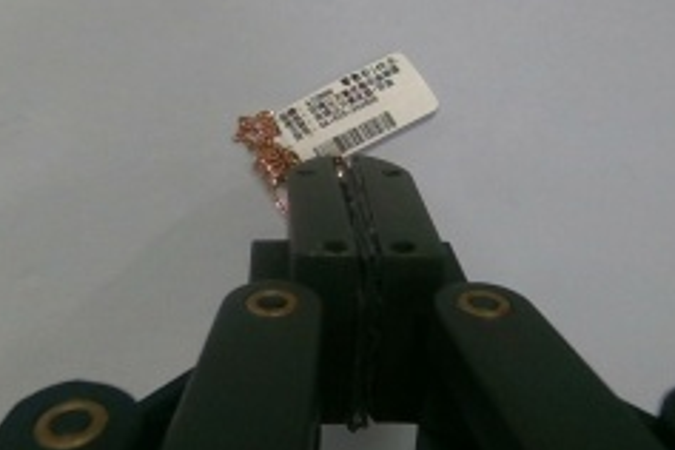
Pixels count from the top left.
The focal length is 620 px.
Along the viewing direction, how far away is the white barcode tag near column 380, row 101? approximately 12.2 cm
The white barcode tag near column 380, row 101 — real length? approximately 3.1 cm
